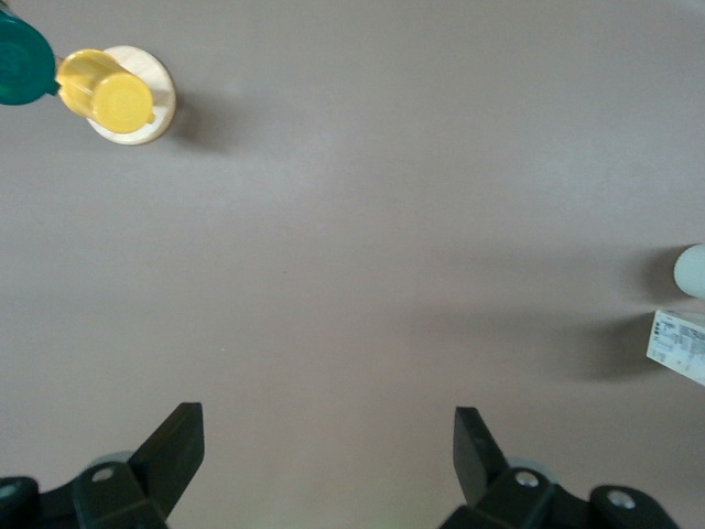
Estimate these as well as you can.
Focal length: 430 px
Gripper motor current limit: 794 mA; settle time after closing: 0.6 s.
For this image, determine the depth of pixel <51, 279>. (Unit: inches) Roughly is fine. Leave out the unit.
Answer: 25
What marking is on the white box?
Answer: It has small dark printed text and markings on its side.
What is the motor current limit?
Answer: 794 mA
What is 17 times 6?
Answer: 102
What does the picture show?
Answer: A plain grey surface with a few objects at its edges, including a yellow cup-like item, a teal one and a white printed box, and two black gripper fingers at the bottom.
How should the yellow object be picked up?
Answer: Grip it gently around its sides, taking care not to knock the teal object next to it.
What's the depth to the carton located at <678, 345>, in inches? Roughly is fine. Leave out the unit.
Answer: 22
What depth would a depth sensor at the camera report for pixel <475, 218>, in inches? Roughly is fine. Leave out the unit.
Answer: 24
